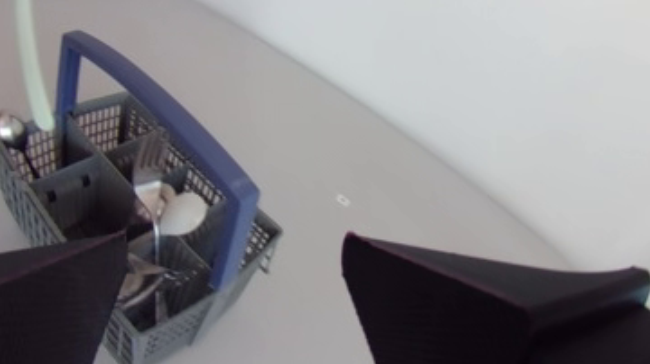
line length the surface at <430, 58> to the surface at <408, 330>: 697 millimetres
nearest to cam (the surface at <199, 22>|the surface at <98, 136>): The surface at <98, 136>
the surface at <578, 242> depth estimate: 703 millimetres
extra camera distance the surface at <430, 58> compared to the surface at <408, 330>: 626 millimetres
